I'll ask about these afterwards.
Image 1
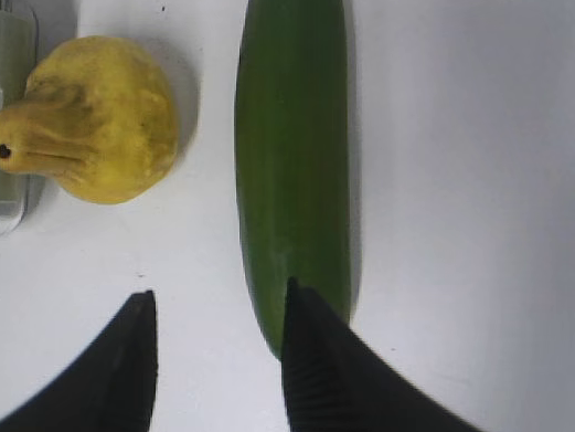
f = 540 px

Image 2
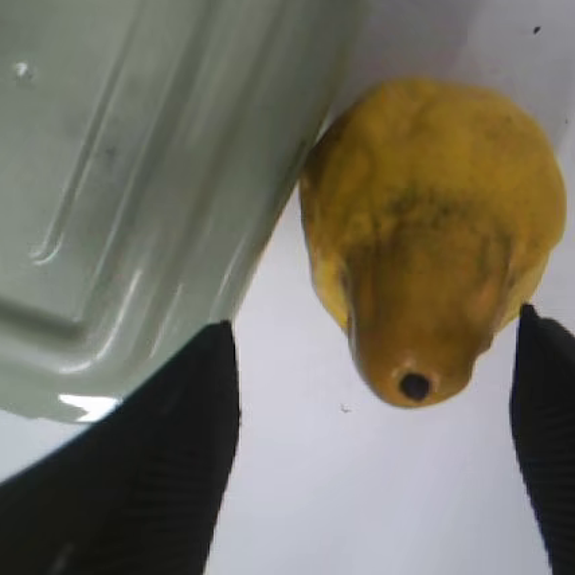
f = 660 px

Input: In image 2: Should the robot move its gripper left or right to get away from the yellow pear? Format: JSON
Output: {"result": "left"}
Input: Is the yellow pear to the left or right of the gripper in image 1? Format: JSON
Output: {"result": "left"}
